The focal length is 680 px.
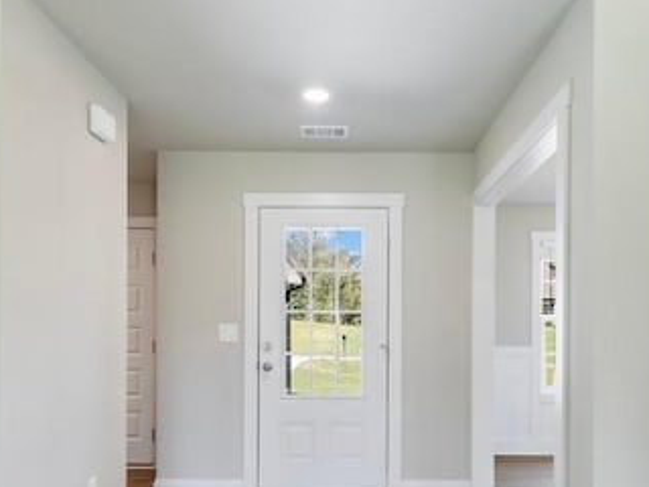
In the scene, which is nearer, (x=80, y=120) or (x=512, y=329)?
(x=80, y=120)

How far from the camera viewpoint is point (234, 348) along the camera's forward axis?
4.77 m

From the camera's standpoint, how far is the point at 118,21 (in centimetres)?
299

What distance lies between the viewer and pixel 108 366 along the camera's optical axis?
349cm

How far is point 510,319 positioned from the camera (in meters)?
6.70

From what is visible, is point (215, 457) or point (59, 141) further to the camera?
point (215, 457)

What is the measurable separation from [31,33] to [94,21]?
0.28 meters

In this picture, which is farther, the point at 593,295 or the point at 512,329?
the point at 512,329

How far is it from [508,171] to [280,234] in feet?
5.58

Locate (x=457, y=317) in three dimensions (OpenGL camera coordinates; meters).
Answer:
(0.94, -0.53, -4.78)

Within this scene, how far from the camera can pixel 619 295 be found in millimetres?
2361

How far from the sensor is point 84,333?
3177mm

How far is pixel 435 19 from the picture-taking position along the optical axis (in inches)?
114

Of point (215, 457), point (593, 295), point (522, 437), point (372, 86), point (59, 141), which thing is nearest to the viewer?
point (593, 295)

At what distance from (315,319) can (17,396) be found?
2.55 meters

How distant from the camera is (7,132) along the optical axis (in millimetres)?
2561

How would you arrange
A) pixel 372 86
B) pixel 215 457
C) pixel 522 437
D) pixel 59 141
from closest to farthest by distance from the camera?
pixel 59 141 → pixel 372 86 → pixel 215 457 → pixel 522 437

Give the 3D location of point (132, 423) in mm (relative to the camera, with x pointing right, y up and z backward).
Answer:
(-1683, -1588, -5912)

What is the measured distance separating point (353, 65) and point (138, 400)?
150 inches

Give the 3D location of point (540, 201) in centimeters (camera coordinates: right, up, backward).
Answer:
(210, 38, -667)

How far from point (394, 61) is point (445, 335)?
7.02ft

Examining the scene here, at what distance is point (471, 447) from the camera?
15.2 ft

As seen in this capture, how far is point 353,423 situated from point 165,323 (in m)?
1.50
